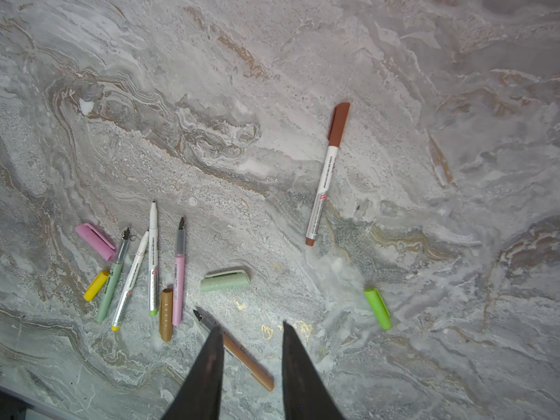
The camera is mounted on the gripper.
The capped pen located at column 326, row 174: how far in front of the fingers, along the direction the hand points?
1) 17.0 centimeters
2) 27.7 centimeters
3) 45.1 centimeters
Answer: 1
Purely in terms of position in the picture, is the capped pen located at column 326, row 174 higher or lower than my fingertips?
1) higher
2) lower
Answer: 1
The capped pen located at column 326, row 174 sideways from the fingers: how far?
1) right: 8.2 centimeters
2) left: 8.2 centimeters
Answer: 1
